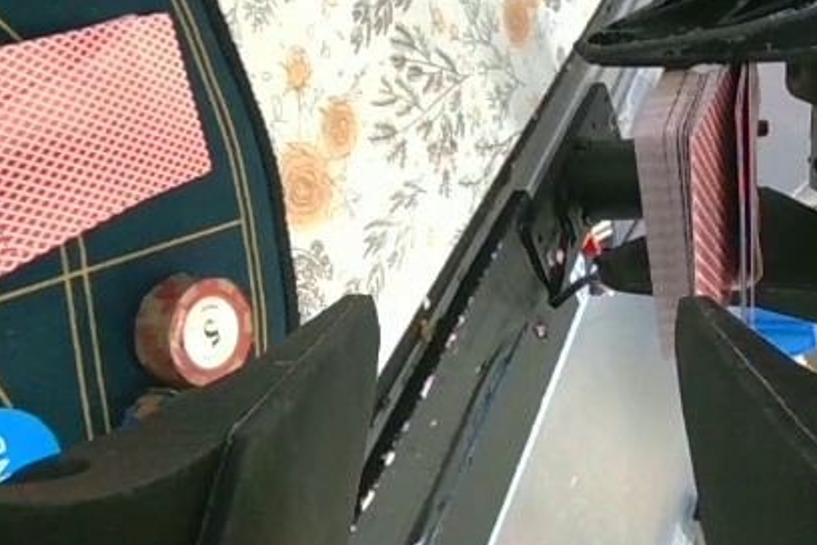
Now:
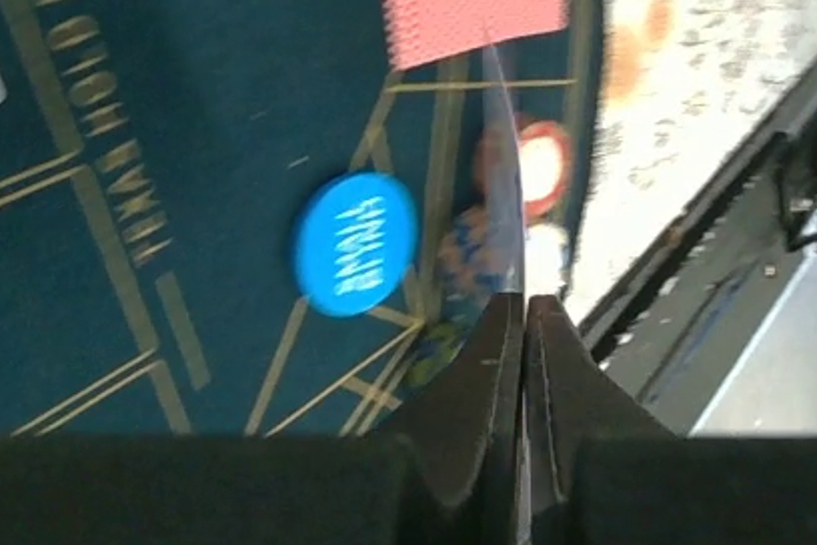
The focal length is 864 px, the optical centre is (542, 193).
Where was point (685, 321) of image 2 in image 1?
[459, 414]
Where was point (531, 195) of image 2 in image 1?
[210, 362]
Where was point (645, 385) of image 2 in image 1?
[429, 496]
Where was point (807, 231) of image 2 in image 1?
[573, 278]
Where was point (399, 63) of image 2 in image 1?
out of view
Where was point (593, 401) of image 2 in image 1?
on the gripper
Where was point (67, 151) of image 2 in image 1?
out of view
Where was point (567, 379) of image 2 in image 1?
on the gripper
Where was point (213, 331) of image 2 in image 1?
out of view
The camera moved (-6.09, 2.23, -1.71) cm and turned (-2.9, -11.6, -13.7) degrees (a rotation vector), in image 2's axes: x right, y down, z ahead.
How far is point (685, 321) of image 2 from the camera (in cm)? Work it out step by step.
Match in image 1: (459, 414)
Lens distortion: small
Corrected for the turn = (459, 414) rotated by (2.9, 11.6, 13.7) degrees = (589, 363)
Shift in x = 589 − 685 = -96 px
Pixels from centre = 589 − 542 = 47 px
Depth = (focal length × move right − pixels from centre × move ahead) ÷ shift = (864 × (-6.09) − 47 × (-1.71)) ÷ (-96) = (-5261.76 − (-80.37)) ÷ (-96) = -5181.39 ÷ (-96) = 54.0 cm
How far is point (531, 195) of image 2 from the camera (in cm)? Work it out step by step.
Match in image 1: (210, 362)
Lens distortion: small
Corrected for the turn = (210, 362) rotated by (2.9, 11.6, 13.7) degrees = (376, 251)
Shift in x = 376 − 531 = -155 px
Pixels from centre = 376 − 542 = -166 px
Depth = (focal length × move right − pixels from centre × move ahead) ÷ shift = (864 × (-6.09) − (-166) × (-1.71)) ÷ (-155) = (-5261.76 − 283.86) ÷ (-155) = -5545.62 ÷ (-155) = 35.8 cm
